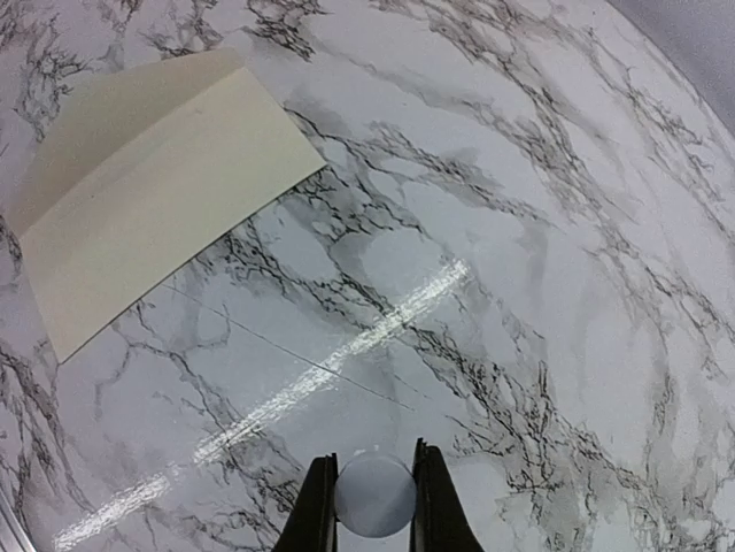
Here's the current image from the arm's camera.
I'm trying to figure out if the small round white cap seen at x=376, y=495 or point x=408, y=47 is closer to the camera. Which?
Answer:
the small round white cap seen at x=376, y=495
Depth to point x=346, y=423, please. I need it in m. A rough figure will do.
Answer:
0.20 meters
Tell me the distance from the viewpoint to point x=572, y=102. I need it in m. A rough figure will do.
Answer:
0.25 meters
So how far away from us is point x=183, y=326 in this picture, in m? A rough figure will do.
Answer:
0.21 meters
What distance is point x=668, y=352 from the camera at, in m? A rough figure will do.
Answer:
0.21 meters
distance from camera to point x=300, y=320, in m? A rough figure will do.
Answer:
0.21 meters
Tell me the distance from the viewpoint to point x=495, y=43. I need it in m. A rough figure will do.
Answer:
0.27 meters
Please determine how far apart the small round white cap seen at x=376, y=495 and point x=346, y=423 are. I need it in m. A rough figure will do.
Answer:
0.12 meters
